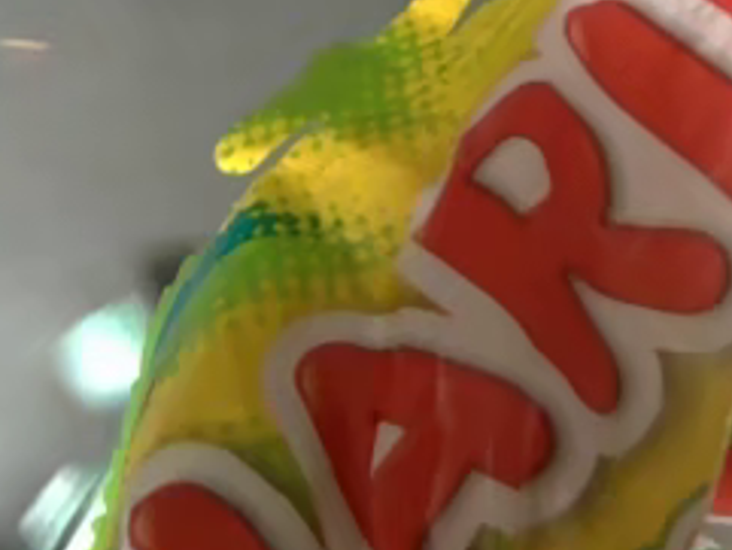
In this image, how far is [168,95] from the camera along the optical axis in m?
0.17

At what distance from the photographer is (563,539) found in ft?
0.22

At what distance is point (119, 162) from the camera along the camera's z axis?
0.18 m

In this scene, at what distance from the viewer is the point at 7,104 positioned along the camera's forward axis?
6.84 inches
